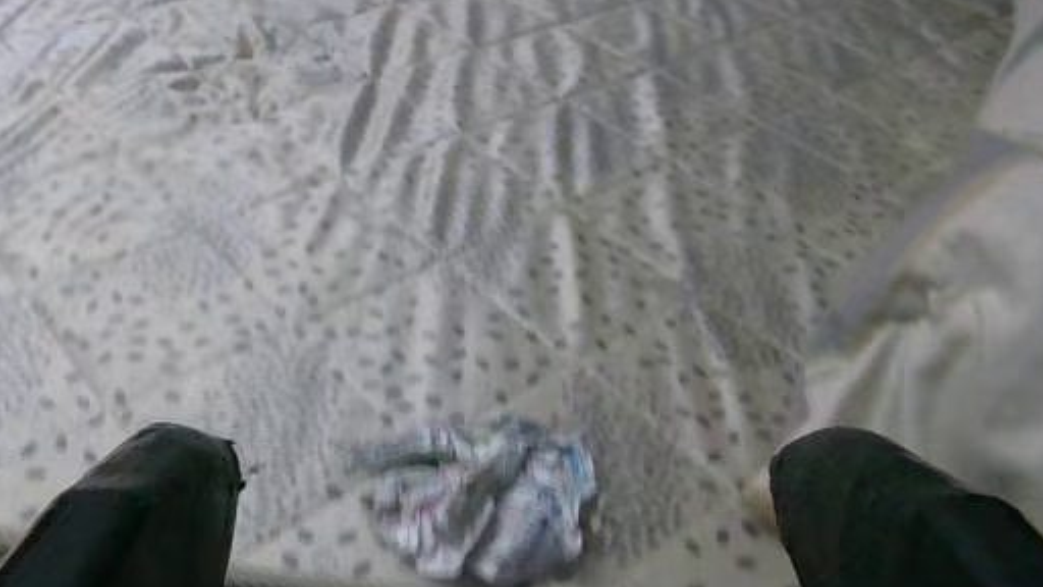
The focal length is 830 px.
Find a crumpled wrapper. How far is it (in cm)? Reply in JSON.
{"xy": [477, 506], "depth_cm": 32.9}
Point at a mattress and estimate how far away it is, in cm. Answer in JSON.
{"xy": [469, 190], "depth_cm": 51.0}
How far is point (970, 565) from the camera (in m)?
0.068
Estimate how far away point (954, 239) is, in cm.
33.1
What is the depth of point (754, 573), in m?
0.343
